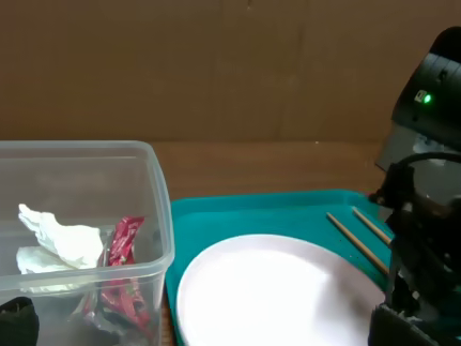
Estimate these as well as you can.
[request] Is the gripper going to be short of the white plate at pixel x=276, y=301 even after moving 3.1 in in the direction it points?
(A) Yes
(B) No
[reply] A
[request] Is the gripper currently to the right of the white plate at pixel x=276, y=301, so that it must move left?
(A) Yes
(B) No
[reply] B
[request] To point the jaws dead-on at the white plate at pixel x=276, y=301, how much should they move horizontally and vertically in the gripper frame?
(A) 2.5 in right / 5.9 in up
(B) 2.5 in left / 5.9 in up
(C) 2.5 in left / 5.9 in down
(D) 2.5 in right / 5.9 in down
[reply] D
